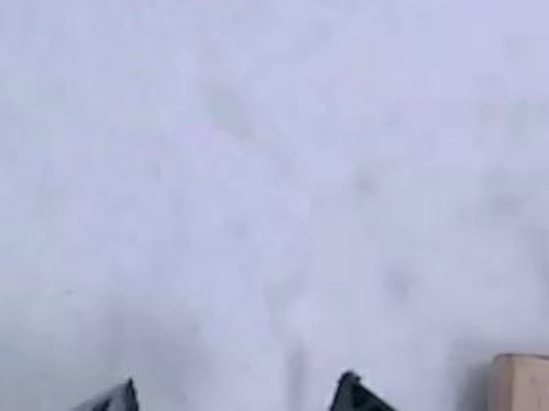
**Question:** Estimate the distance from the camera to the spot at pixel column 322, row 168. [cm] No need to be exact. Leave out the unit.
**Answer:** 16

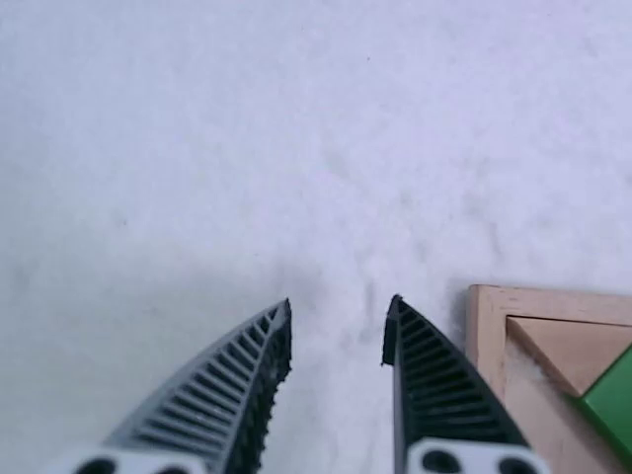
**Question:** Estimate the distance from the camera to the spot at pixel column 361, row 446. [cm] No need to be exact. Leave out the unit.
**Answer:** 14

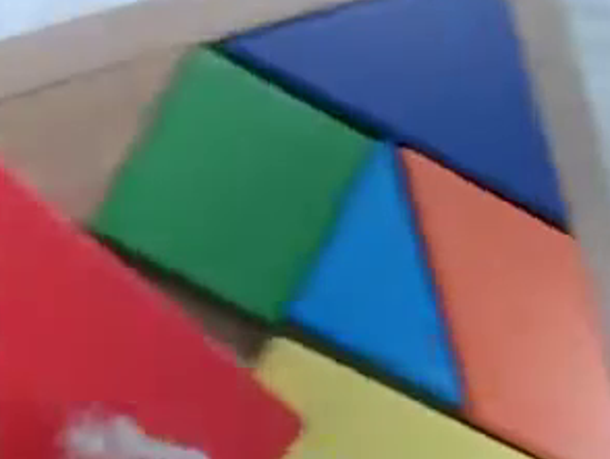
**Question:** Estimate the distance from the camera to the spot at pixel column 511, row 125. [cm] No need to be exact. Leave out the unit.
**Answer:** 16

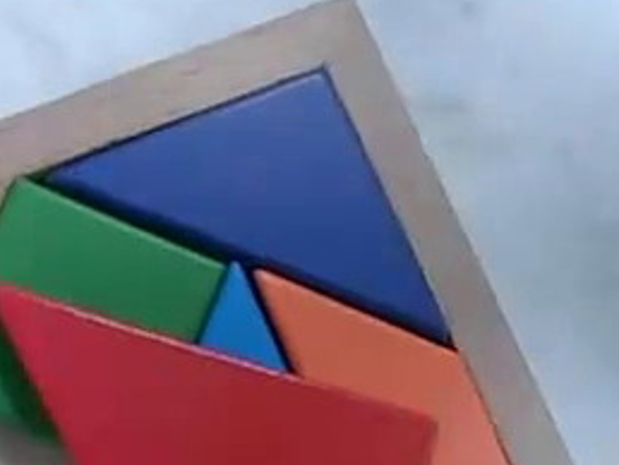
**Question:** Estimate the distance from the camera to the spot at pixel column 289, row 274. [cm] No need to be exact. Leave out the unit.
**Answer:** 17

